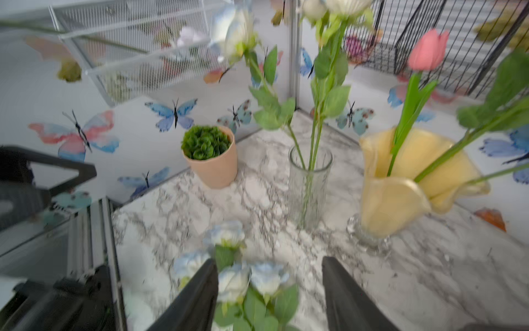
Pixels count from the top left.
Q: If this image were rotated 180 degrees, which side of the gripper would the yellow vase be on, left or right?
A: Left
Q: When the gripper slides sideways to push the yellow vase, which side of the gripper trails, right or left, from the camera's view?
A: Left
